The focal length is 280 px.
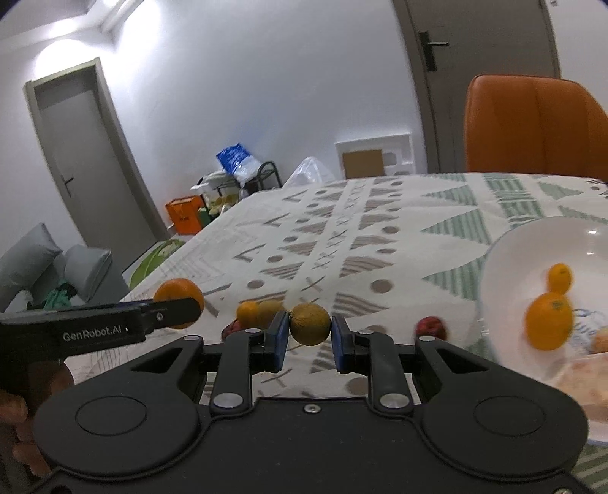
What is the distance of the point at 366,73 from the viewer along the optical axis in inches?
52.68

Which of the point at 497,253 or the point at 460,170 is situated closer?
the point at 497,253

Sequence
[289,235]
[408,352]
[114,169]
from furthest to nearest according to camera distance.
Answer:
1. [114,169]
2. [289,235]
3. [408,352]

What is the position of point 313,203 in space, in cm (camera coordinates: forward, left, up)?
(43.9, -0.2, 7.5)

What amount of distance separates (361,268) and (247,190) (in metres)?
1.814

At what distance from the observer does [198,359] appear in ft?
0.264

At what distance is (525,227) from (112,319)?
0.301 m

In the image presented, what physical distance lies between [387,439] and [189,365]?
0.186 feet

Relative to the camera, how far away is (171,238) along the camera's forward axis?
2.608 metres

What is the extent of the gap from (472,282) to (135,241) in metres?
2.895

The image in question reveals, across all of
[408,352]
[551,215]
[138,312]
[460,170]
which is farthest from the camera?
[460,170]

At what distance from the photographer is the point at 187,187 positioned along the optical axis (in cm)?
234.6

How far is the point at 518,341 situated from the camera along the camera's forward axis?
0.145m

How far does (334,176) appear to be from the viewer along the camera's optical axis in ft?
5.665

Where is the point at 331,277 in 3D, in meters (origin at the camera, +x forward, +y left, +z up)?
(0.262, -0.018, -0.024)

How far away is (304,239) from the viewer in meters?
0.352

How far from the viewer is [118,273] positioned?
1.362 meters

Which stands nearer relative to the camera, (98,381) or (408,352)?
(98,381)

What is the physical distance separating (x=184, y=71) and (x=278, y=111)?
885 millimetres

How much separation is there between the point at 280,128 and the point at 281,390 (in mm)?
1807

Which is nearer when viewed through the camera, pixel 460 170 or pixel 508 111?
pixel 508 111

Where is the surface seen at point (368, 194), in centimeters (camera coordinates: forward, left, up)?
(41.2, -8.4, 8.4)

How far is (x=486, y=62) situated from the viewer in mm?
1025
